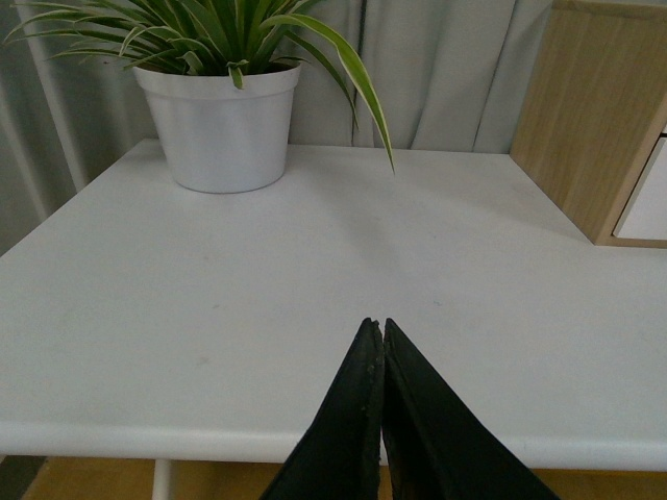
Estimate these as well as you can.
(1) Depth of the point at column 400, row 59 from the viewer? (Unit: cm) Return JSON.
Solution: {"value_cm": 55.9}
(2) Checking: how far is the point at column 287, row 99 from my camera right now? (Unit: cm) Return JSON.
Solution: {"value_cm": 45.9}
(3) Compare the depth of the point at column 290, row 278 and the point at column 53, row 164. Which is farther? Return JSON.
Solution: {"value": "point at column 53, row 164"}
